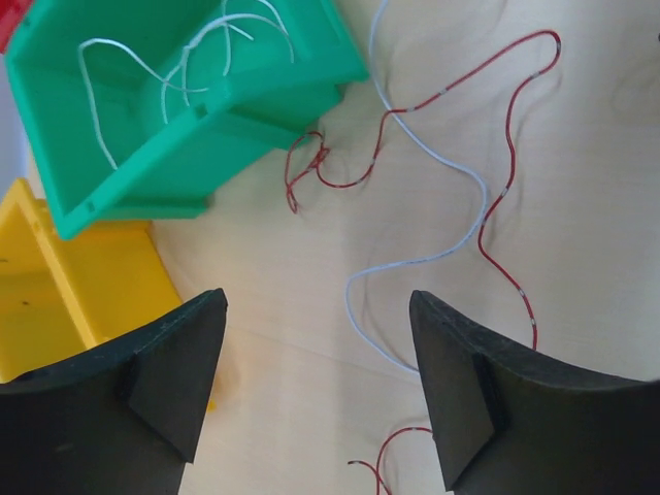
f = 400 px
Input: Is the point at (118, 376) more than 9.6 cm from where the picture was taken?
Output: no
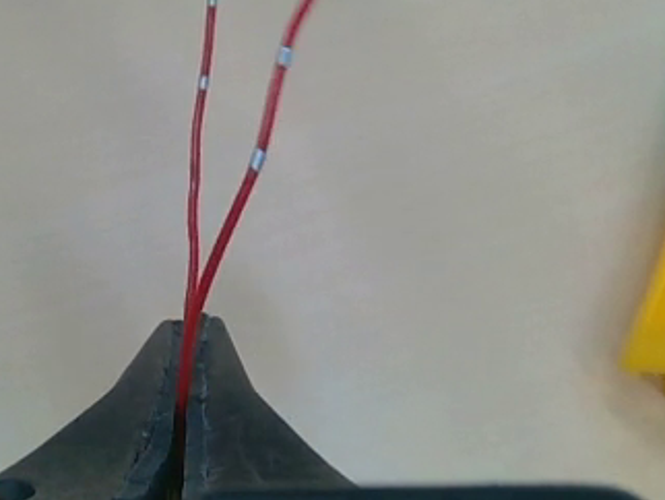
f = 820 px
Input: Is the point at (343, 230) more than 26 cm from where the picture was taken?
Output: yes
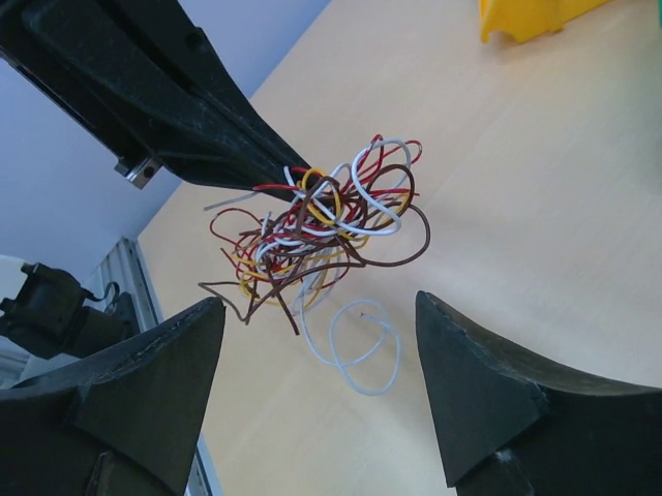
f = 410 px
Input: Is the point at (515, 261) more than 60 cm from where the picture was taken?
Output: no
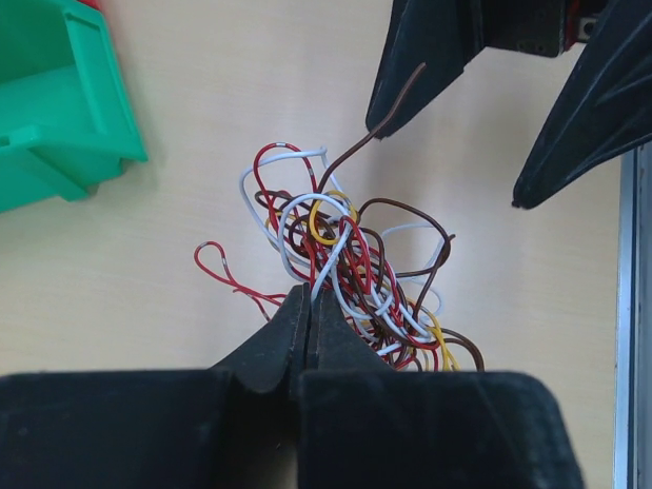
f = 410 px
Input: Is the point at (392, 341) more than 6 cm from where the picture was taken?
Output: yes
